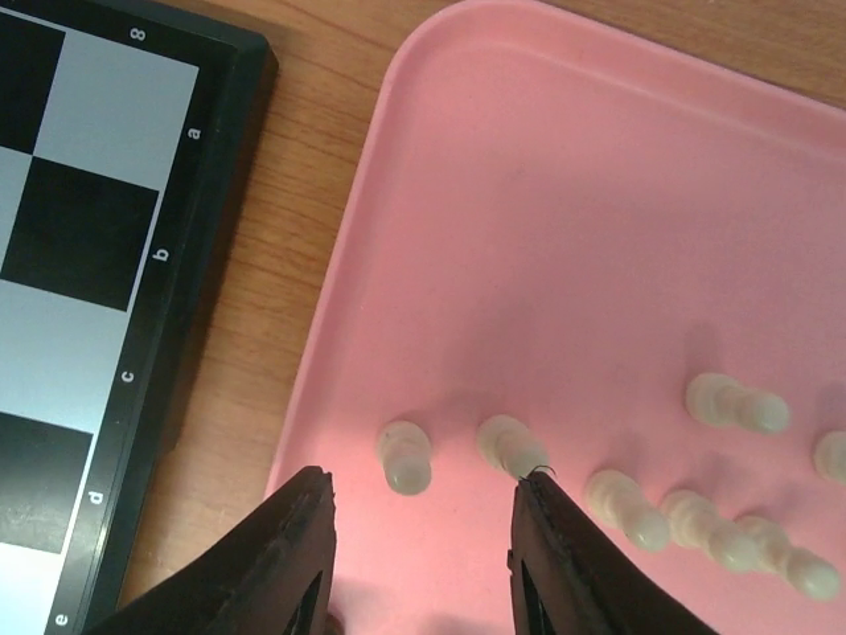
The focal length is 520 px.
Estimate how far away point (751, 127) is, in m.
0.156
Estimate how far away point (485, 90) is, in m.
0.150
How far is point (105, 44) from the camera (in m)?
0.128
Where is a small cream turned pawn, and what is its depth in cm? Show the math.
Location: (617, 502)
Endpoints: (592, 475), (663, 547)
Size in pixels = sqrt((663 - 592)**2 + (547 - 475)**2) = 101 px
Real size ~ 2.8 cm
Depth = focal length * real size / size in pixels = 520 * 2.8 / 101 = 14.4 cm
